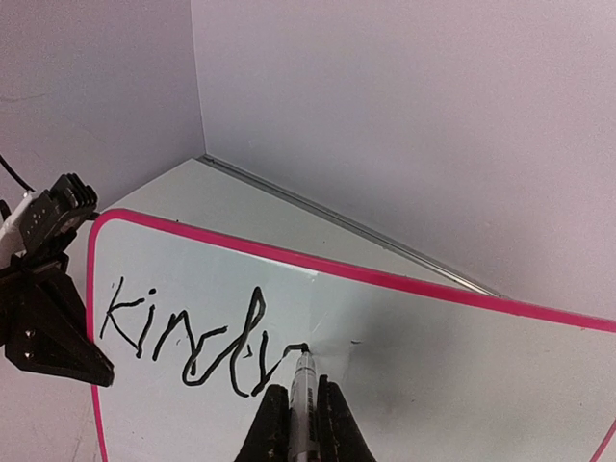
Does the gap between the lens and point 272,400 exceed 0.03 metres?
yes
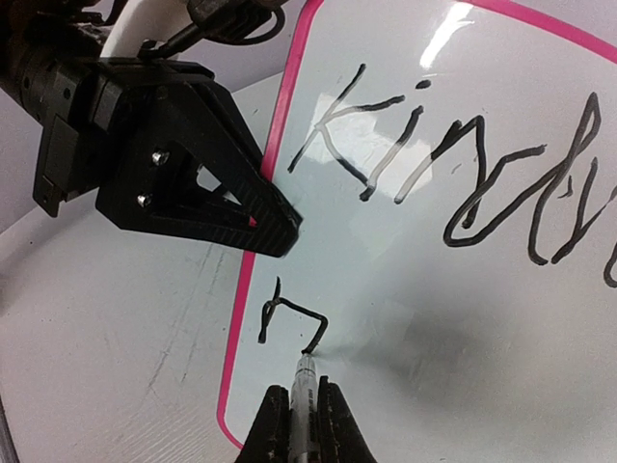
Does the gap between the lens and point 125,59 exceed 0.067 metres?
yes
